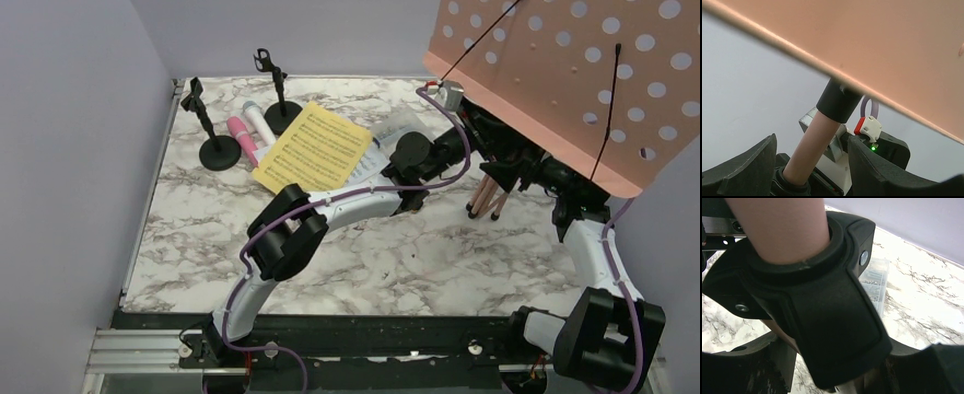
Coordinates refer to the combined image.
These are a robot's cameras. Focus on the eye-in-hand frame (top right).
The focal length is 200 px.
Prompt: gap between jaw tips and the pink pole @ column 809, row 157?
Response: 1.3 centimeters

